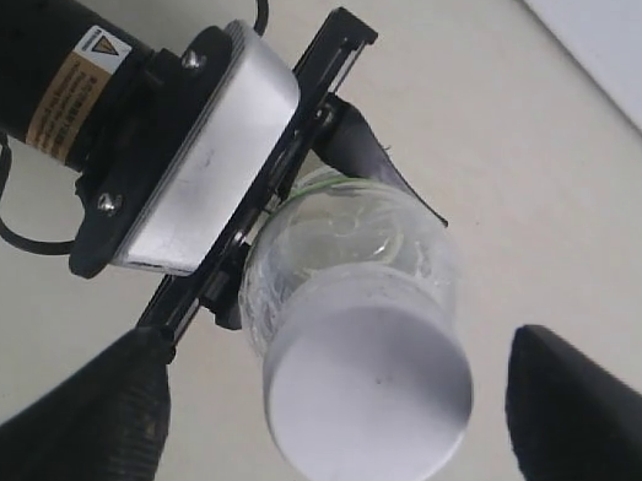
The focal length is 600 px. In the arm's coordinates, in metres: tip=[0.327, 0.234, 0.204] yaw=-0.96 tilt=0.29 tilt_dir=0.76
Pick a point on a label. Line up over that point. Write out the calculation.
Label: at (77, 86)
Going straight down, the gripper lands at: (341, 371)
Gap right in the picture ≈ -0.093 m
Gap up in the picture ≈ 0.065 m
Picture right, in the arm's axes = (cos(yaw), sin(yaw)) = (cos(-0.96), sin(-0.96)) = (0.574, -0.819)
Picture up, in the arm's axes = (-sin(yaw), cos(yaw)) = (0.819, 0.574)
Move = gap right * picture right + gap up * picture up = -0.093 * (0.574, -0.819) + 0.065 * (0.819, 0.574) = (0.000, 0.113) m
New position = tip + move = (0.327, 0.234) + (0.000, 0.113) = (0.327, 0.347) m
Distance to move = sqrt(0.000^2 + 0.113^2) = 0.113 m
Lined up to begin with (within 0.02 m)? 0.113 >= 0.02, so no
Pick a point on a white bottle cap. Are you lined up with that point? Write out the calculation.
White bottle cap: at (368, 379)
Going straight down, the gripper lands at: (341, 371)
Gap right in the picture ≈ 0.006 m
Gap up in the picture ≈ 0.001 m
Picture right, in the arm's axes = (cos(yaw), sin(yaw)) = (cos(-0.96), sin(-0.96)) = (0.574, -0.819)
Picture up, in the arm's axes = (-sin(yaw), cos(yaw)) = (0.819, 0.574)
Move = gap right * picture right + gap up * picture up = 0.006 * (0.574, -0.819) + 0.001 * (0.819, 0.574) = (0.004, -0.004) m
New position = tip + move = (0.327, 0.234) + (0.004, -0.004) = (0.331, 0.230) m
Distance to move = sqrt(0.004^2 + (-0.004)^2) = 0.006 m
Lined up (within 0.02 m)? 0.006 < 0.02, so yes
